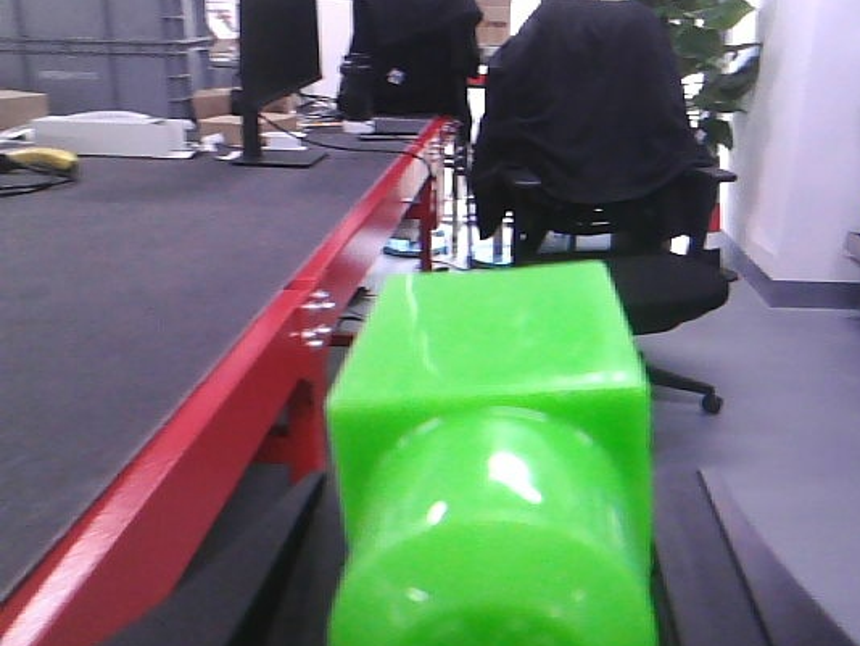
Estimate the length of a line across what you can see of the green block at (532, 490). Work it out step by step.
Real size ~ 3.6 cm
Edge pixels: (338, 493), (650, 489)
Size in pixels = sqrt((650 - 338)**2 + (493 - 489)**2) = 312 px
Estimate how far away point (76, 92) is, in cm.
206.4
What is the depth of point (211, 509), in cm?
54.7
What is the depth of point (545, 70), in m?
2.115
